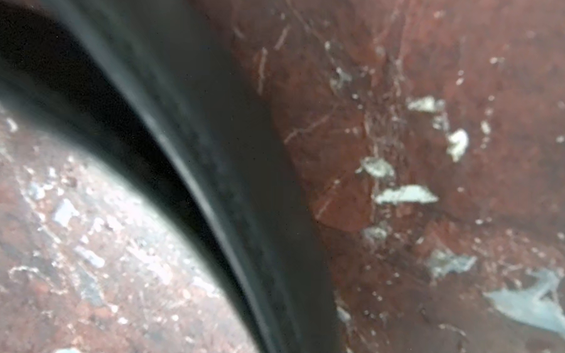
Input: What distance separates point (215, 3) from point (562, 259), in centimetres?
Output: 8.6 cm.
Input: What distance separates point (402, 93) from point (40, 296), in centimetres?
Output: 10.7 cm.
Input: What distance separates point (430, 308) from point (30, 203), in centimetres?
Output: 10.0 cm.
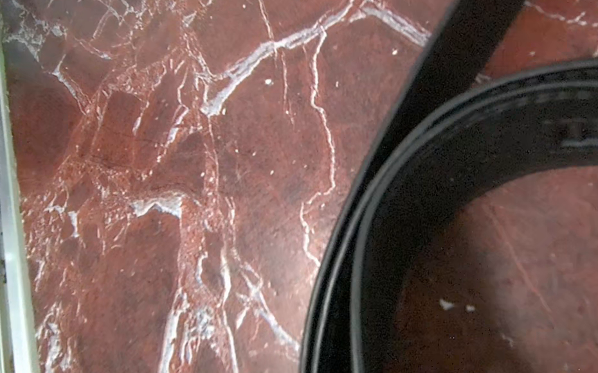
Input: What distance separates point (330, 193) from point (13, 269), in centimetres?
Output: 18.0 cm.
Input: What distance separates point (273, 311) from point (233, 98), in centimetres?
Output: 8.3 cm.
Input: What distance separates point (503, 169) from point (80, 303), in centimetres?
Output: 18.4 cm.
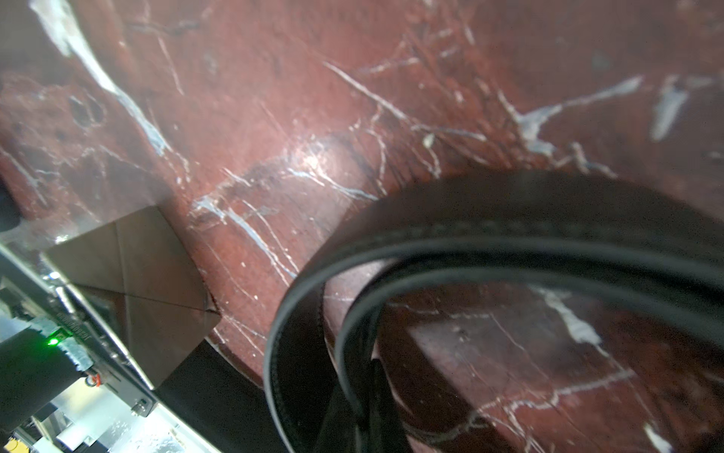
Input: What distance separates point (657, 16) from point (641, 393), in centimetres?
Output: 9.4 cm.
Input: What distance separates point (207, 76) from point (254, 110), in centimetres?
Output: 1.9 cm.
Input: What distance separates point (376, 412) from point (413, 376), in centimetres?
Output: 4.6 cm.
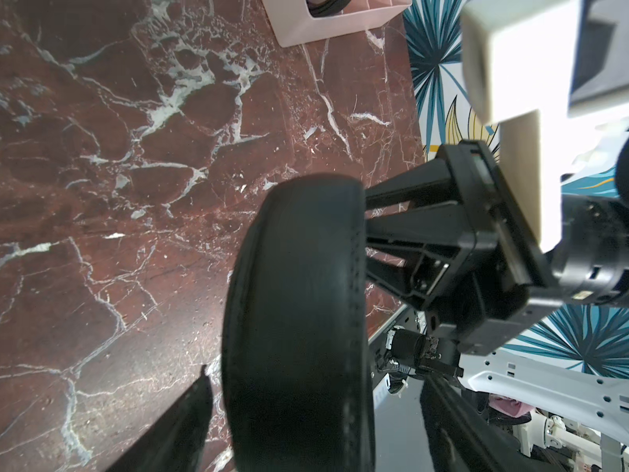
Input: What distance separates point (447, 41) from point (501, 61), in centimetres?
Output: 67.1 cm.
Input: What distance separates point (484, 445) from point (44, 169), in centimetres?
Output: 33.0 cm.
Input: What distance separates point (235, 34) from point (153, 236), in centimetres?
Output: 25.7 cm.
